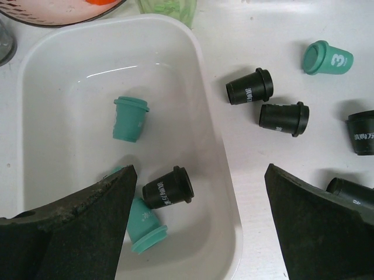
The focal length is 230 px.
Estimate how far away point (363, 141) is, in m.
0.23
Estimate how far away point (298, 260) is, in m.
0.09
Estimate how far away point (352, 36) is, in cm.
27.3
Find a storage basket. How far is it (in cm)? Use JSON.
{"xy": [218, 175], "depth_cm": 19.3}
